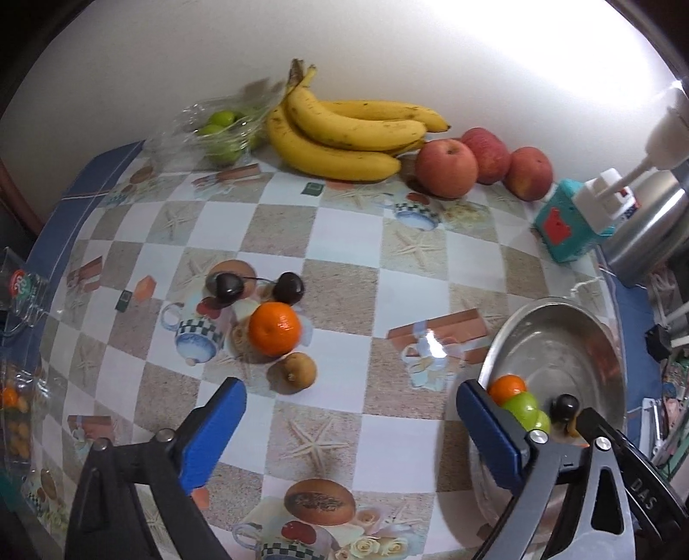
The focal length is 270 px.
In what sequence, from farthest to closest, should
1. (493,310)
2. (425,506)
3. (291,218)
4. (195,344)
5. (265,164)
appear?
1. (265,164)
2. (291,218)
3. (493,310)
4. (195,344)
5. (425,506)

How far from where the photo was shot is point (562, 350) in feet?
0.69

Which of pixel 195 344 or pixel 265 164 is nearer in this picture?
pixel 195 344

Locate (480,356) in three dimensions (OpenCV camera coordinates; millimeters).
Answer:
(115, 46, 208)

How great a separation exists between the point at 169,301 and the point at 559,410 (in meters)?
0.39

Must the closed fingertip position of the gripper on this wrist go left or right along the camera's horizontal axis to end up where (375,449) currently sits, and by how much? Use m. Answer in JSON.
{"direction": "right", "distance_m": 0.020}

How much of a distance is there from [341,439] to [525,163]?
38.5 cm

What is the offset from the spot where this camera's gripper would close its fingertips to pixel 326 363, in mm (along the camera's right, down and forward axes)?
(-17, 12, 70)

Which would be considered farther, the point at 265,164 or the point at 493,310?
the point at 265,164

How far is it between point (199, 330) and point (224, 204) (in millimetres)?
143

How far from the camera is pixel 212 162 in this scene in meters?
0.28

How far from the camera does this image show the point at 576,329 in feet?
0.67

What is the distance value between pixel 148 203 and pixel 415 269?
13.49 inches

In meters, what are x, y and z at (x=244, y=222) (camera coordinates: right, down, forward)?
(-0.107, -0.083, 0.248)

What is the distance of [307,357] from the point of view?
0.18 m

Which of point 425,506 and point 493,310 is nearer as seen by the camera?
point 425,506

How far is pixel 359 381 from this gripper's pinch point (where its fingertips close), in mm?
71

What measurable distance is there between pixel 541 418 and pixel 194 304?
1.019 ft

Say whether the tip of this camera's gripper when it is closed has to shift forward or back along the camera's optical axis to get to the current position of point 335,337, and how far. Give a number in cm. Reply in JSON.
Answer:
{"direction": "forward", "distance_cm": 7.8}

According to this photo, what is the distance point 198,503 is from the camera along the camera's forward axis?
0.467ft

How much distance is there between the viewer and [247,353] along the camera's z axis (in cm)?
20.0

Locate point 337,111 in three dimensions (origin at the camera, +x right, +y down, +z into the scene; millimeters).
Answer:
(-13, -226, 252)

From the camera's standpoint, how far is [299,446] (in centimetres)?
17.4

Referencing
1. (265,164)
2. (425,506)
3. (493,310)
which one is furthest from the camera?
(265,164)

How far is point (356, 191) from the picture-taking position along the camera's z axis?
0.27 metres

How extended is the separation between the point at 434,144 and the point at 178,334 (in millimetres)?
323

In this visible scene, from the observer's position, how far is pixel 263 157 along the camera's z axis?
30.0cm
